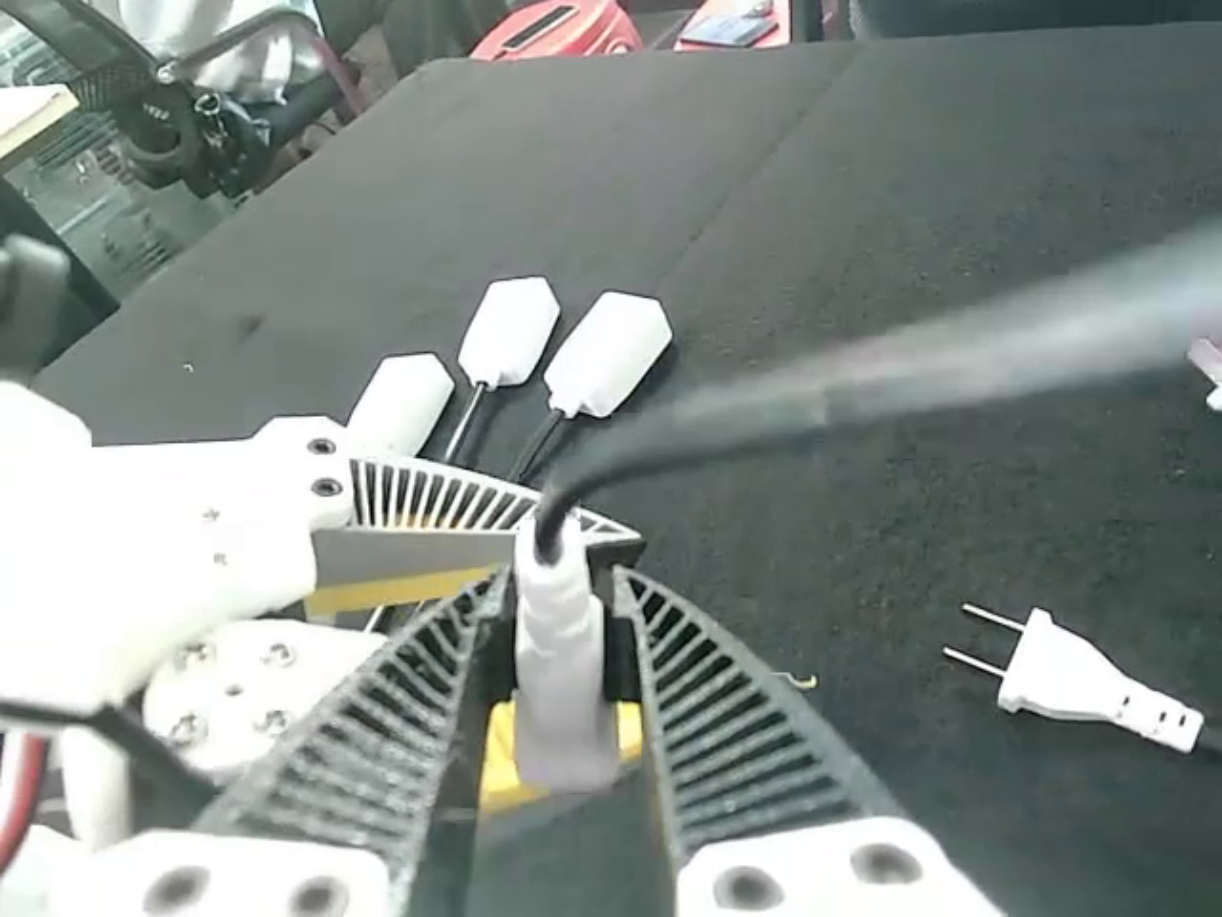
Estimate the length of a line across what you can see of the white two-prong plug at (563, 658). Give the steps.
Physical size ~ 3.5 cm
Opposite edges: (560, 529), (568, 792)
Size in the image = sqrt((568 - 560)**2 + (792 - 529)**2) = 263 px
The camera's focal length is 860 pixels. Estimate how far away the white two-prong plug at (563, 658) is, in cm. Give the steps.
Depth = focal length * physical size / size in the image = 860 * 3.5 / 263 = 11.4 cm
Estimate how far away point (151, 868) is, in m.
0.071
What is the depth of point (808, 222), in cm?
34.3
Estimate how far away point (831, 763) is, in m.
0.085
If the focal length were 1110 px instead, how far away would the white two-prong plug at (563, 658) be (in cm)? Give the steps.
Depth = focal length * physical size / size in the image = 1110 * 3.5 / 263 = 14.8 cm
